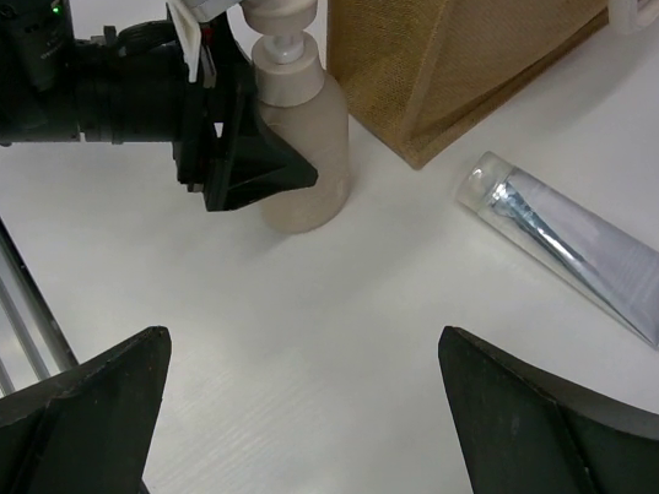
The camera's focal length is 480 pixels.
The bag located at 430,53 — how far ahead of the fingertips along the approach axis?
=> About 0.258 meters
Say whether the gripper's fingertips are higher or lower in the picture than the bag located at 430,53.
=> Lower
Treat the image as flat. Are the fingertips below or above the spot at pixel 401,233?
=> Below
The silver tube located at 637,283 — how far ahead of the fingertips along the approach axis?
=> About 0.153 meters
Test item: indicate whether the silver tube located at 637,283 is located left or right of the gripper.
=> Right
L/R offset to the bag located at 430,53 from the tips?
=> 0.090 meters right
